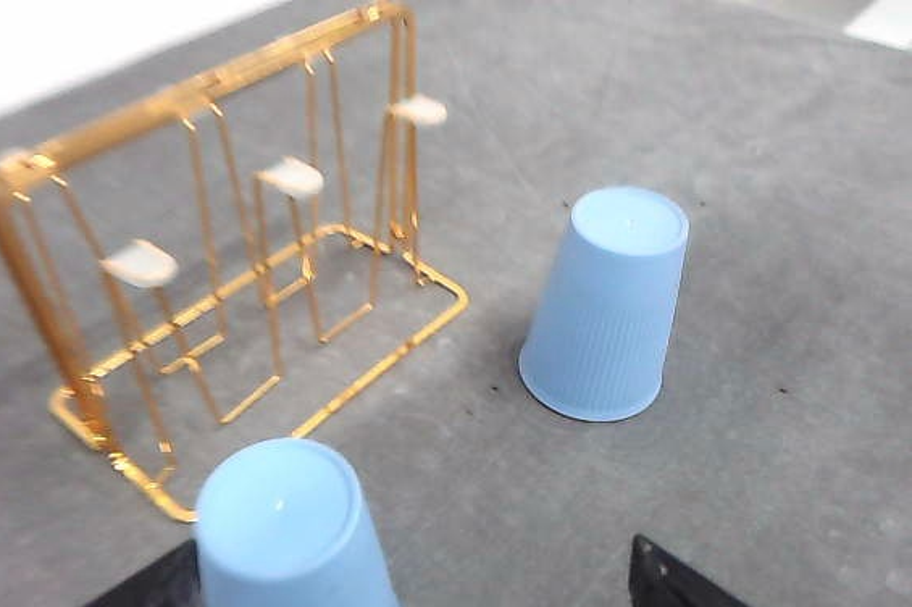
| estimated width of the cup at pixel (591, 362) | 0.066 m |
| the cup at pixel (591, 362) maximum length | 0.126 m |
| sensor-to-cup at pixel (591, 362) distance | 0.387 m |
